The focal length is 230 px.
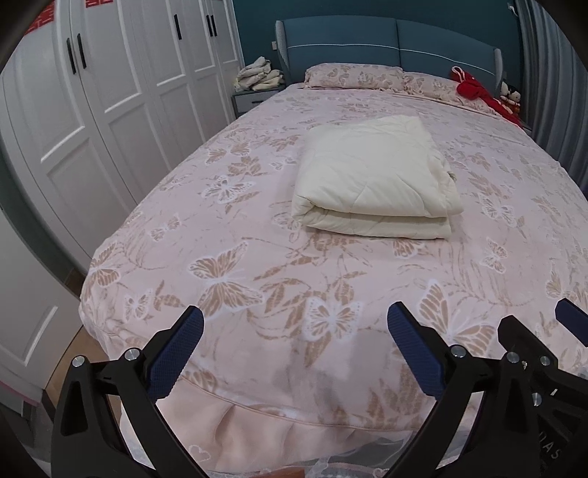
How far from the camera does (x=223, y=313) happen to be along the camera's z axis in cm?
26.5

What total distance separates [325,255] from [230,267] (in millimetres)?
138

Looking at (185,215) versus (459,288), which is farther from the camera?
(185,215)

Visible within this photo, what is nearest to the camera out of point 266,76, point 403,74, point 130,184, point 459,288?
point 459,288

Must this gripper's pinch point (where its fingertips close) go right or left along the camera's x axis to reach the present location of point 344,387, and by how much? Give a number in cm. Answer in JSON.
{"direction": "right", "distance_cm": 5.3}

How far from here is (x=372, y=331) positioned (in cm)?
23.1

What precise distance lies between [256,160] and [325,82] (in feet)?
3.488

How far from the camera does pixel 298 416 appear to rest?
0.584 ft

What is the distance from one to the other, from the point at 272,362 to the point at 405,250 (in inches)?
9.47

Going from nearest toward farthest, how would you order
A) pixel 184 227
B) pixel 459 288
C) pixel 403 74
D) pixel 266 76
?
pixel 459 288
pixel 184 227
pixel 403 74
pixel 266 76

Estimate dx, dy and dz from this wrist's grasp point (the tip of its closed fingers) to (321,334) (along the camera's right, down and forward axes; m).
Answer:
(0.031, 0.073, 0.107)

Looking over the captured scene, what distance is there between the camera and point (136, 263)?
13.36 inches

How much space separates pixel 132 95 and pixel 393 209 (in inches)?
51.35

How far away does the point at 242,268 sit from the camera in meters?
0.315

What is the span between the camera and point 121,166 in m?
0.849

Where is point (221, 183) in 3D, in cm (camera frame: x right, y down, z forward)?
(-16.7, -12.7, 49.3)

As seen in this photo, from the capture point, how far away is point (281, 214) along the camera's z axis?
1.295 feet

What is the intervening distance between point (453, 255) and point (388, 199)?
143mm

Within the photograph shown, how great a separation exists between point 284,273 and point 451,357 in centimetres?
25.5

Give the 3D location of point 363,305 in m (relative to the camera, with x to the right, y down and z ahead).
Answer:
(0.084, 0.080, 0.256)

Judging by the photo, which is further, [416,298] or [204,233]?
[204,233]

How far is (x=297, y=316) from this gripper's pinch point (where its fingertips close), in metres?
0.138

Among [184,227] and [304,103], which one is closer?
[184,227]

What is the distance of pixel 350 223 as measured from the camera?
323 millimetres

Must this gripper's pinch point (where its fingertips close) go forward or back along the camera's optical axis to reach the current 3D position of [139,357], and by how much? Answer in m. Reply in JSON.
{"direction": "back", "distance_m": 0.069}

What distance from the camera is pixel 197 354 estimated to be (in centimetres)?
22.7

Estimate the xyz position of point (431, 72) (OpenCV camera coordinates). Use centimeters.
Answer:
(105.1, -126.3, 112.8)
